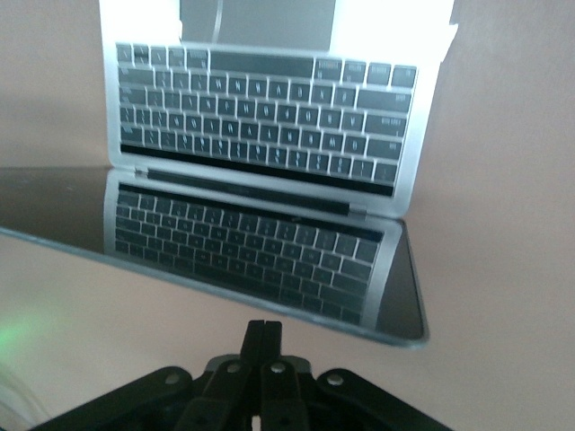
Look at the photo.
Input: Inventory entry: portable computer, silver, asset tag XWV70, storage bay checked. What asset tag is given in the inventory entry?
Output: The asset tag is XWV70.
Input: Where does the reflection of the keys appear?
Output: On the laptop's dark, glossy screen
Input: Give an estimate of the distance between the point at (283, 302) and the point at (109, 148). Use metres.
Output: around 0.295 m
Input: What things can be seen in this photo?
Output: There is an open laptop on a plain pale surface, with a black gripper at the bottom edge.
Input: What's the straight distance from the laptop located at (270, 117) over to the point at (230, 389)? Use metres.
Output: around 0.236 m
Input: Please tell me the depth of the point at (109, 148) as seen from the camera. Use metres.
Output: around 0.356 m
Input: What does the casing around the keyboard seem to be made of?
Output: It seems to be made of silver-coloured metal.
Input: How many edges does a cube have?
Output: Twelve edges
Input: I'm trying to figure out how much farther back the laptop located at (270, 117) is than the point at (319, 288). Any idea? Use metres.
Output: around 0.126 m
